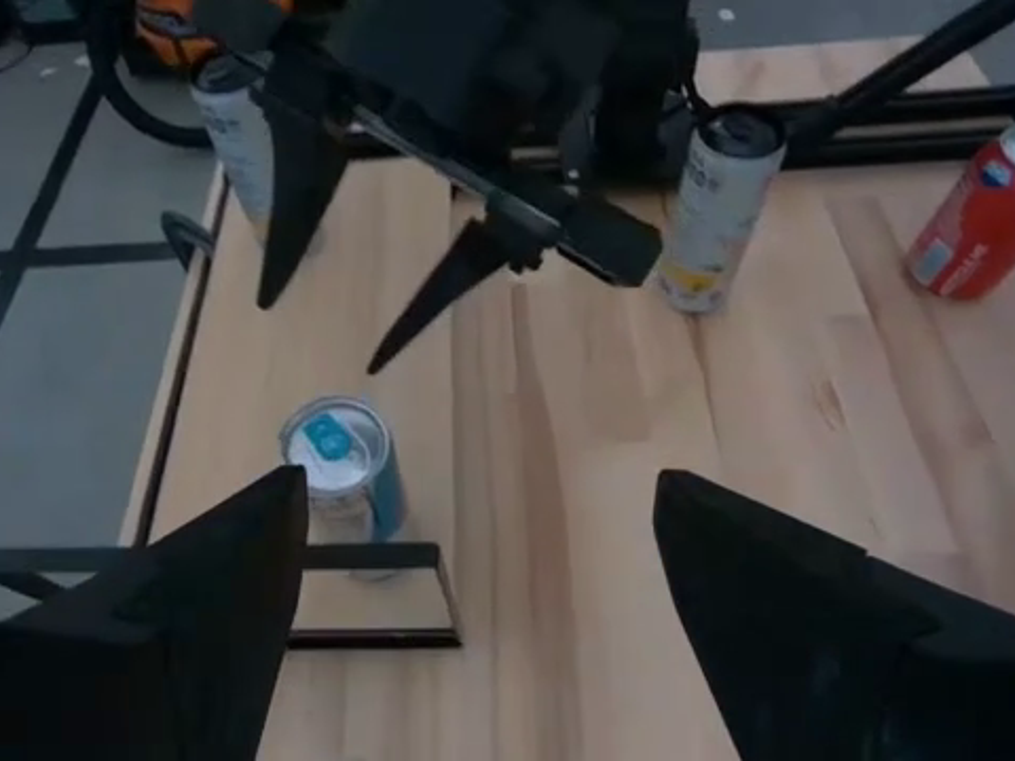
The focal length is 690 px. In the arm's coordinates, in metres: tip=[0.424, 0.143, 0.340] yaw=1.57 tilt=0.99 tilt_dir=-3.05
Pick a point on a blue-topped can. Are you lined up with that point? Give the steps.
Blue-topped can: pixel (337, 440)
Where the gripper would land if lowered vertically: below the picture
Error right in the picture ~ -0.078 m
Error up in the picture ~ 0.114 m
Picture right, in the arm's axes = (cos(yaw), sin(yaw)) = (cos(1.57), sin(1.57)) = (0.001, 1.000)
Picture up, in the arm's axes = (-sin(yaw), cos(yaw)) = (-1.000, 0.001)
Move = error right * picture right + error up * picture up = -0.078 * (0.001, 1.000) + 0.114 * (-1.000, 0.001) = (-0.114, -0.078) m
Goal = tip + move = (0.424, 0.143) + (-0.114, -0.078) = (0.310, 0.065) m
Length of the move = sqrt((-0.114)**2 + (-0.078)**2) = 0.138 m
Lined up (within 0.02 m)? 0.138 >= 0.02, so no
